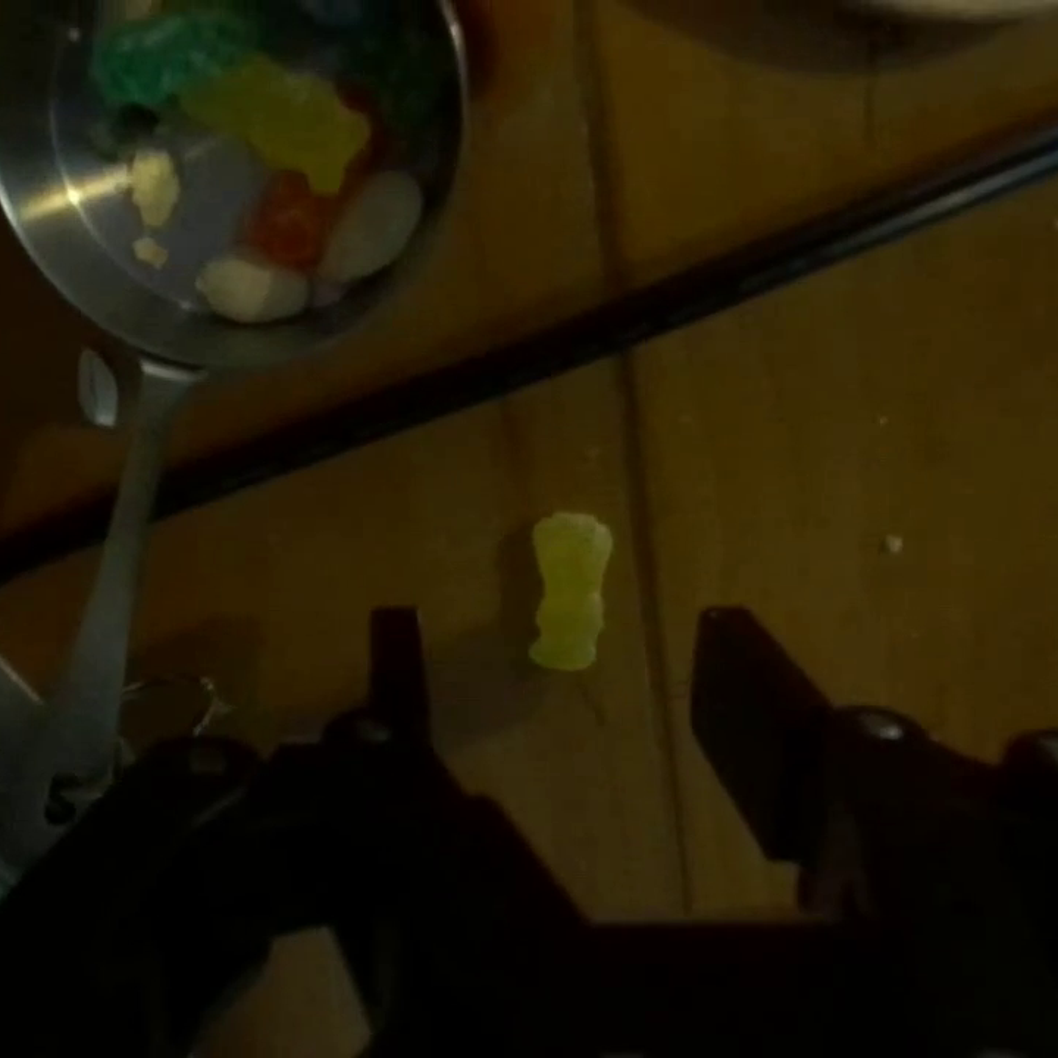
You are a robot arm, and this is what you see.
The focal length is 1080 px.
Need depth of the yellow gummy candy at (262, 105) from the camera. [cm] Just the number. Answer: 14.4
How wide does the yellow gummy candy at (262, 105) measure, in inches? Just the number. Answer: 0.4
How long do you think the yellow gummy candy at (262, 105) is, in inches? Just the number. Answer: 0.8
